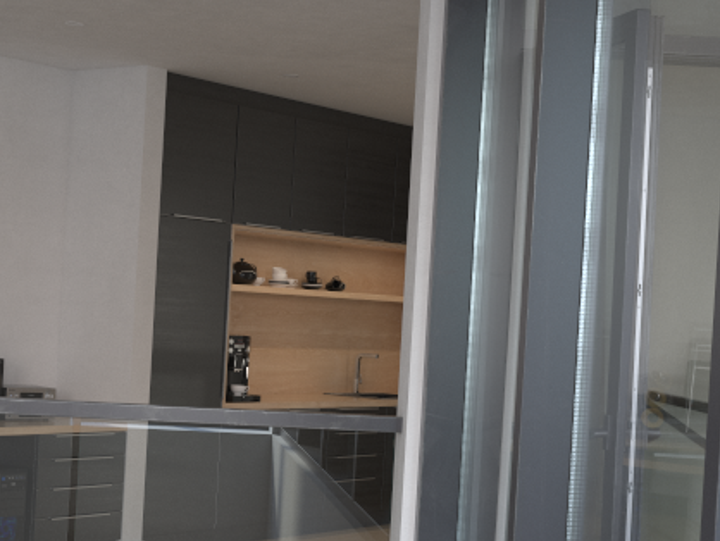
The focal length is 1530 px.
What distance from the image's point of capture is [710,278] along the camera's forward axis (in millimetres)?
2703

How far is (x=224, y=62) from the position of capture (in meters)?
8.11

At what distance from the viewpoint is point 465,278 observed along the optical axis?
186 inches

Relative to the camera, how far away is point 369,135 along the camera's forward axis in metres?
9.94

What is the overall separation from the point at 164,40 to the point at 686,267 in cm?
507

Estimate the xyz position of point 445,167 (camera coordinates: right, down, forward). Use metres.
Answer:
(0.26, -0.31, 4.72)

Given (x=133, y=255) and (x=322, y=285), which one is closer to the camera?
(x=133, y=255)

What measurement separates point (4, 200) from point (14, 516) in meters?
3.92

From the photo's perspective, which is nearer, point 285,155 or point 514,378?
point 514,378

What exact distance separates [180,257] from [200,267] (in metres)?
0.18

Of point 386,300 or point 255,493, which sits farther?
point 386,300

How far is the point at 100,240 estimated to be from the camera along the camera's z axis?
8486 millimetres

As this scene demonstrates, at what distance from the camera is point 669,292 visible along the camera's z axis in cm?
292

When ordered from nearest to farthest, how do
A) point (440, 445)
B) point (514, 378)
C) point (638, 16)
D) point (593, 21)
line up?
point (638, 16), point (593, 21), point (514, 378), point (440, 445)

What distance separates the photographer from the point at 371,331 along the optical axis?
10999mm

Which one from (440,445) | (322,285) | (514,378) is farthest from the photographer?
(322,285)

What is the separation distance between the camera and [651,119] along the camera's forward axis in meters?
3.09

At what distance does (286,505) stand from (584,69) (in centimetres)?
191

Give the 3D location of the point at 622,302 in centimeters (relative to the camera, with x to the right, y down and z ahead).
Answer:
(55, 7, 320)

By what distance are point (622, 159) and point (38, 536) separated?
2364mm

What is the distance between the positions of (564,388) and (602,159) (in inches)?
20.8

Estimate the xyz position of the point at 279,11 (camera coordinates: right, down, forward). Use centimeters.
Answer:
(-35, -111, 663)

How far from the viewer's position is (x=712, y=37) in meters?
2.78
